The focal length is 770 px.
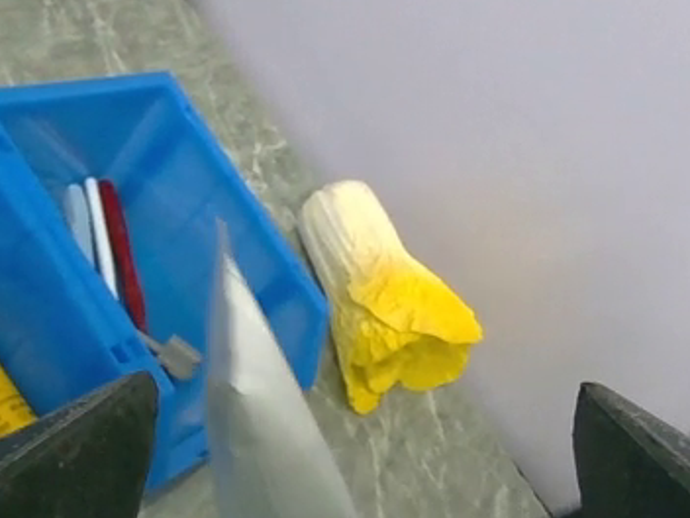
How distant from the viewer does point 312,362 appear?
53.8cm

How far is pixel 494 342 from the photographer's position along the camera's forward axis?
2.469 feet

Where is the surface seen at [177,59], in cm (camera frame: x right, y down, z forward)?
(-15.7, -18.7, 74.8)

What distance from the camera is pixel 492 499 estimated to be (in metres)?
0.690

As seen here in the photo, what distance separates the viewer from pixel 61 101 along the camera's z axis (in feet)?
1.576

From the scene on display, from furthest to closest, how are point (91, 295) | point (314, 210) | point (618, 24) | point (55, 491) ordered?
point (314, 210), point (618, 24), point (91, 295), point (55, 491)

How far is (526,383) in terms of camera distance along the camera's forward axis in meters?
0.744

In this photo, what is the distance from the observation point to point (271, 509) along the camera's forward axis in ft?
0.567

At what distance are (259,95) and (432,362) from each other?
34.6 cm

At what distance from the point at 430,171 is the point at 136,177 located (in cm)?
28.7

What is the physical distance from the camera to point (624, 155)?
634 mm

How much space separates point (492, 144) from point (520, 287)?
137mm

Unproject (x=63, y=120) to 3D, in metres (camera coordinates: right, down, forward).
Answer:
(-0.177, -0.086, 0.500)

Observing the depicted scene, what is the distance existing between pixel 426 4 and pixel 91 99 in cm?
33.5

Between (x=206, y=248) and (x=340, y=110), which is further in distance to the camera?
(x=340, y=110)

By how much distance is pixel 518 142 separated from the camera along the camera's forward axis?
2.249ft

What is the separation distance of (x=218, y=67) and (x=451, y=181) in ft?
0.847

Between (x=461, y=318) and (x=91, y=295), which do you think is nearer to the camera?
(x=91, y=295)

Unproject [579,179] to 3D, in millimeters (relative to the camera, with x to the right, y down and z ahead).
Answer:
(204, -69, 661)

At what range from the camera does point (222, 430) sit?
0.166 meters

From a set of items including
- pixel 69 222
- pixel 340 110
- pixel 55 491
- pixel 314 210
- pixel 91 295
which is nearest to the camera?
pixel 55 491

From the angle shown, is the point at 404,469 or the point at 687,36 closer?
the point at 687,36

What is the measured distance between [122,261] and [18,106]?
0.466ft
